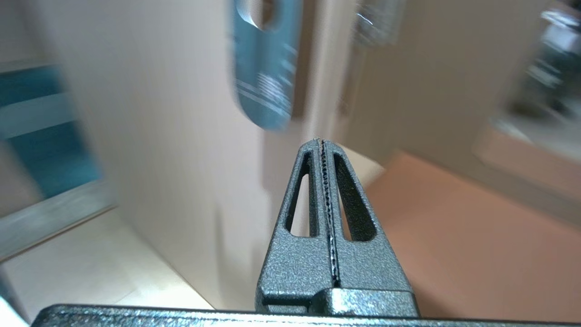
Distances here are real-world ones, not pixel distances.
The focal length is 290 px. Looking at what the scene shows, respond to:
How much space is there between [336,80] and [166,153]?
0.49 metres

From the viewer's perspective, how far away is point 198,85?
484 mm

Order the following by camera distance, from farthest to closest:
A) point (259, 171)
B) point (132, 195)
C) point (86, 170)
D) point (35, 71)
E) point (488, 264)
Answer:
point (35, 71)
point (86, 170)
point (132, 195)
point (488, 264)
point (259, 171)

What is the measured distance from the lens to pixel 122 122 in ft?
2.56

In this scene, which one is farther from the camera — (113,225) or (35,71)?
(35,71)

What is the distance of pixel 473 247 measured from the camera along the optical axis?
0.62 meters

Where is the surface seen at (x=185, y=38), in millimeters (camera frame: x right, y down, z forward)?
(-166, -196, 449)

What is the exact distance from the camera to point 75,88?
912mm

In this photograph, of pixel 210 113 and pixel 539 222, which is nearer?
pixel 210 113

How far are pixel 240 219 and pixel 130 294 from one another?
0.73m

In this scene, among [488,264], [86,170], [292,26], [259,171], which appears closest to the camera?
[292,26]

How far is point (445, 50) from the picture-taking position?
2.437 feet

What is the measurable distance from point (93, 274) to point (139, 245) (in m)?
0.18

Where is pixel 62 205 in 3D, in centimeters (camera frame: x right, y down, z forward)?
(-103.7, 17.8, 130.3)

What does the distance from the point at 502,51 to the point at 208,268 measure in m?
0.95

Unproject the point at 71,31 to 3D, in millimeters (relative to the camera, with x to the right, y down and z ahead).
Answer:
(-553, -336, 722)

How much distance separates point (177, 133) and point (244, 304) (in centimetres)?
51.4

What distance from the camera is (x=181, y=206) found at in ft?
2.56

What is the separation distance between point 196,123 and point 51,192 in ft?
4.22

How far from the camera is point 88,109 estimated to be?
910 mm

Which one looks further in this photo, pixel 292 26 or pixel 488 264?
pixel 488 264

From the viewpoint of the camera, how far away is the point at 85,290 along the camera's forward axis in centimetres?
103.3

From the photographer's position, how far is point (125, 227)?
4.096 ft
